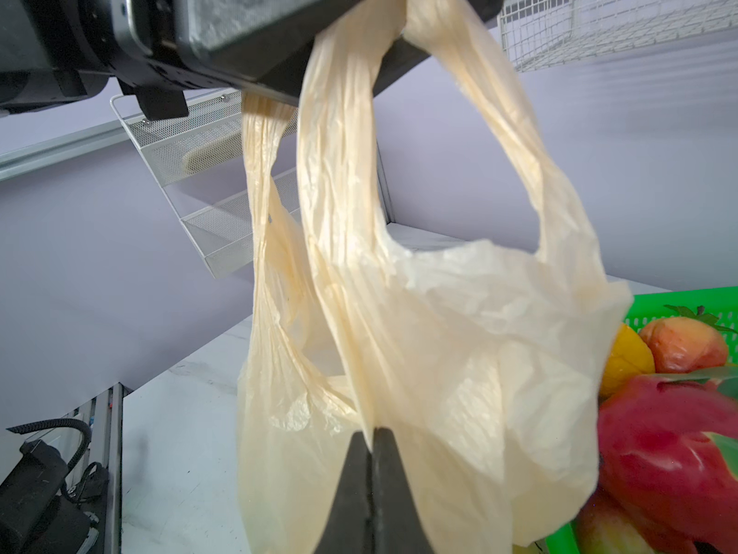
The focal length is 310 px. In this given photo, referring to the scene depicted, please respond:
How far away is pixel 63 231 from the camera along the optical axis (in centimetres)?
51.9

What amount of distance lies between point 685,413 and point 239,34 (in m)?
0.296

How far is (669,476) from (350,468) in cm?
21.7

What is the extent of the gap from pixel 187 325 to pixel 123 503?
32.5 centimetres

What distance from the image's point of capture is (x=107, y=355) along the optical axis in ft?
1.990

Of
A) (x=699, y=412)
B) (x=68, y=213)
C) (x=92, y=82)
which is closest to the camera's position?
(x=92, y=82)

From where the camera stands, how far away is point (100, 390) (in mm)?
616

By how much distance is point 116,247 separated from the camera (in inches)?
22.30

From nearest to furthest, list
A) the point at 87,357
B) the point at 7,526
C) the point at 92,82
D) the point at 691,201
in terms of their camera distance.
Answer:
the point at 92,82 < the point at 7,526 < the point at 691,201 < the point at 87,357

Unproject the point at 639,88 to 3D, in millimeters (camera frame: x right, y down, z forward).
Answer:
(331, -216, 373)

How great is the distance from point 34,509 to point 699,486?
1.774 ft

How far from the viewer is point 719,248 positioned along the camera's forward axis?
38.6 centimetres

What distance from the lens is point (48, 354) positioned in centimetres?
55.5

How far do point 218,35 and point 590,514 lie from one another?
1.116 feet

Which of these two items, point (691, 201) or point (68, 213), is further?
point (68, 213)

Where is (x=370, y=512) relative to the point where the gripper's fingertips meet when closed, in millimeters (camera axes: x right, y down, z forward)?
(1, -1, -28)

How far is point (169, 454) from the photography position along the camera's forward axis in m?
0.459

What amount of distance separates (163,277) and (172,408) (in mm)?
240

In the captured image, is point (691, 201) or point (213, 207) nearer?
point (691, 201)

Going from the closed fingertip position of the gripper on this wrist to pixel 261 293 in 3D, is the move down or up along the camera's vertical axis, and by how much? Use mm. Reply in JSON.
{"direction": "up", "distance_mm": 41}

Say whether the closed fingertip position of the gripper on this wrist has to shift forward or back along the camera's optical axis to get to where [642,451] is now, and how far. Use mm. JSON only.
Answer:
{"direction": "forward", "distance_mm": 97}

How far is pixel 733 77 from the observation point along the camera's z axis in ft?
1.034

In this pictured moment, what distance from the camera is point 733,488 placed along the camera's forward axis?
0.542 feet

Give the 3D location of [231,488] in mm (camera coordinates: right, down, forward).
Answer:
(-169, 243, 389)

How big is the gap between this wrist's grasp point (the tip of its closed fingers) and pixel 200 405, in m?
0.526

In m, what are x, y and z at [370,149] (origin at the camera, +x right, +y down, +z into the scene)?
(0.000, -0.032, 0.082)

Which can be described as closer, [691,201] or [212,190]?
[691,201]
